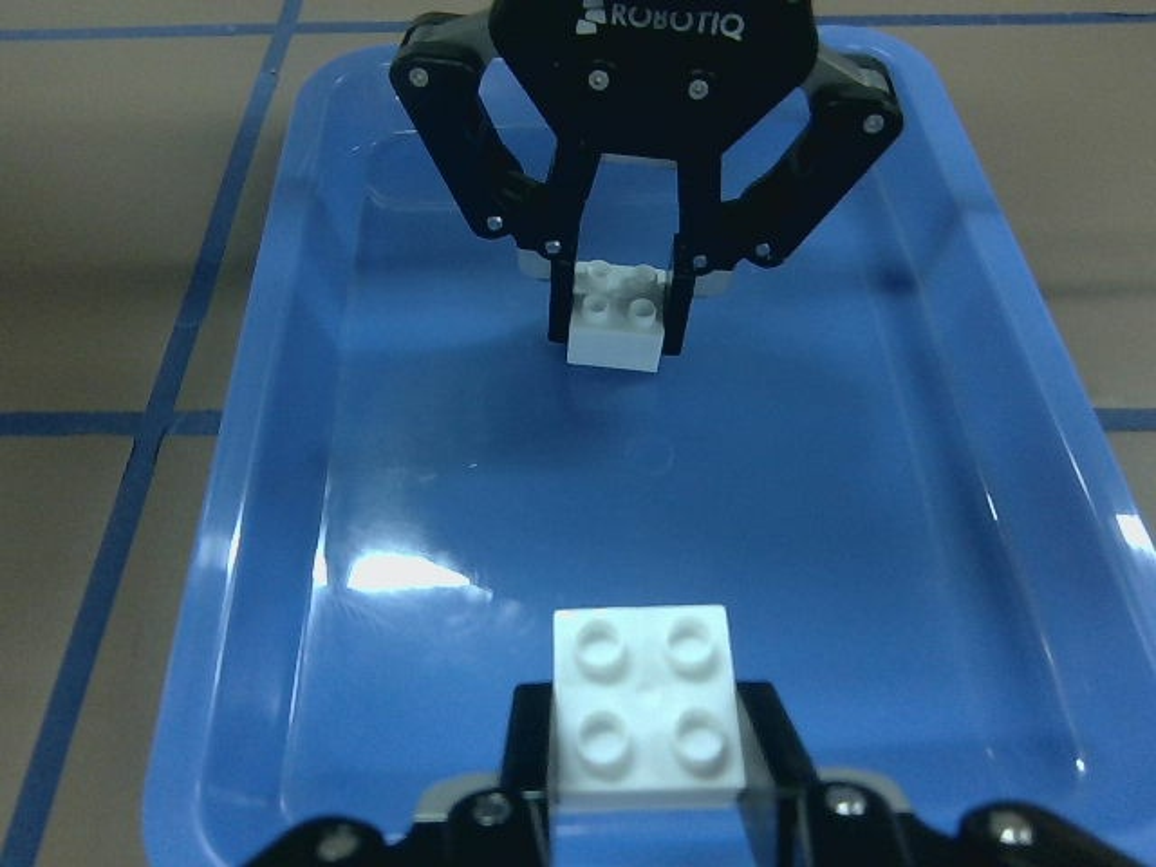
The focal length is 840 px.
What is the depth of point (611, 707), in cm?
14.2
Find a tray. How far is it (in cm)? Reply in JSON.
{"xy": [864, 465], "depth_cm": 28.1}
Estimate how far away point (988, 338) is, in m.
0.293
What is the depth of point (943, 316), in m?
0.313
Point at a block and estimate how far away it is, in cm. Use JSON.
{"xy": [643, 676], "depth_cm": 14.5}
